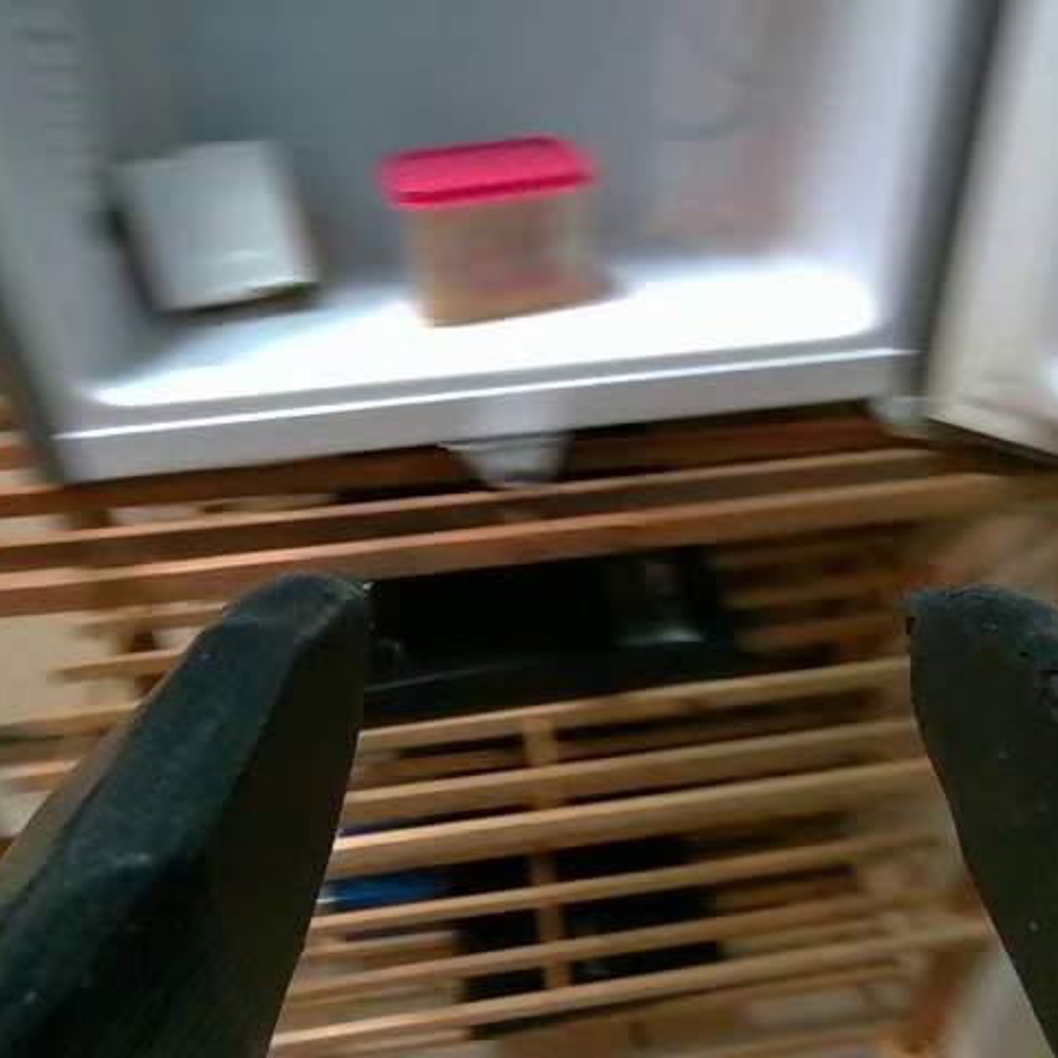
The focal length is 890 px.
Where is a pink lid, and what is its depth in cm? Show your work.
Position in the image: (459, 175)
Edge pixels: (383, 184), (586, 159)
Size in the image = √((586 − 383)² + (184 − 159)²) = 205 px
Real size ≈ 9.9 cm
Depth = focal length × real size / size in the image = 890 × 9.9 / 205 = 43.0 cm
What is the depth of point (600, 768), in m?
0.509
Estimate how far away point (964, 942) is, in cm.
68.0
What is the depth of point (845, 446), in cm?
42.4
